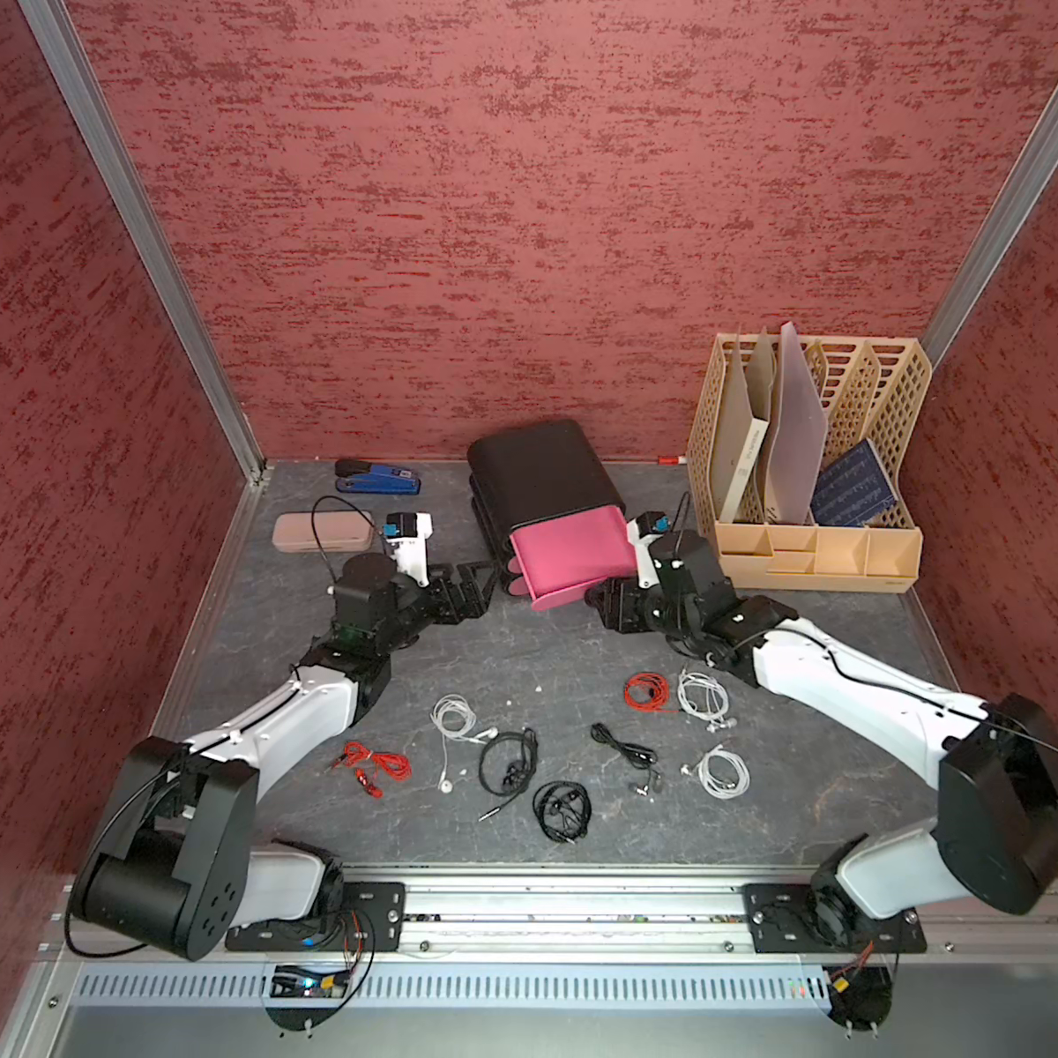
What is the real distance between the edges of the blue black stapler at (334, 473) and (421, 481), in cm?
15.6
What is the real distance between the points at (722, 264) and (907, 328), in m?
0.35
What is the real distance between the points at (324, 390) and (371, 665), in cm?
64.4
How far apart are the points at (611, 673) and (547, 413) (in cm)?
48.6
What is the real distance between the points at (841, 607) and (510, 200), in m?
0.81
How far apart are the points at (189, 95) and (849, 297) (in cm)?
96.0
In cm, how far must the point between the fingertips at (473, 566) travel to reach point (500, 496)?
14.9
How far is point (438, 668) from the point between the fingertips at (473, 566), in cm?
20.1
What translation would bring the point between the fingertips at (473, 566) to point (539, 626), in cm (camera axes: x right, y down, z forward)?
9.0, 10.5, 14.7
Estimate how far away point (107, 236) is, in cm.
84.4
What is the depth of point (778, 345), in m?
1.01
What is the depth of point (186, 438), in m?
1.04
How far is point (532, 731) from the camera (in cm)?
89.6
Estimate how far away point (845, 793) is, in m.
0.86
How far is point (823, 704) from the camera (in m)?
0.55
